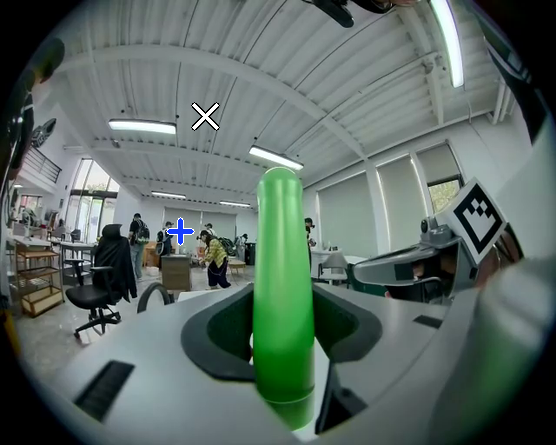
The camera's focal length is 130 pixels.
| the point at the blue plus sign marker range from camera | 4.0 m |
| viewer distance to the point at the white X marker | 1.6 m |
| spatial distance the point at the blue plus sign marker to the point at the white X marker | 3.9 m |
